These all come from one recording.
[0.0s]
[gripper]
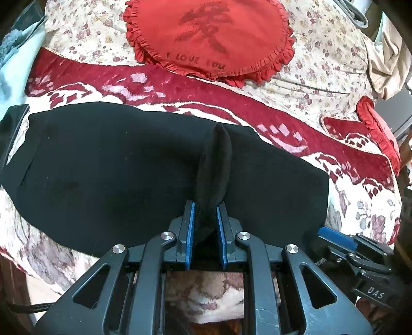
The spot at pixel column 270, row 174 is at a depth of 5.8 inches.
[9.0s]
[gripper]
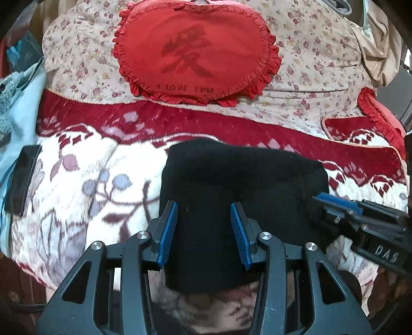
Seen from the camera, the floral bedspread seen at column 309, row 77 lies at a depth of 15.3 inches.
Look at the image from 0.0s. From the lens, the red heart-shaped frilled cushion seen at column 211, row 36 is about 9.7 inches away.
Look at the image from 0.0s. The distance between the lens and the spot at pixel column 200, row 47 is 10.5 inches.
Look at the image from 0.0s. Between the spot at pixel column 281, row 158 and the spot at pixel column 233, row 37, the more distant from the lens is the spot at pixel column 233, row 37.
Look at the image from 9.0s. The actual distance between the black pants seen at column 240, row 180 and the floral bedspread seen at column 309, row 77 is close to 20.5 inches.
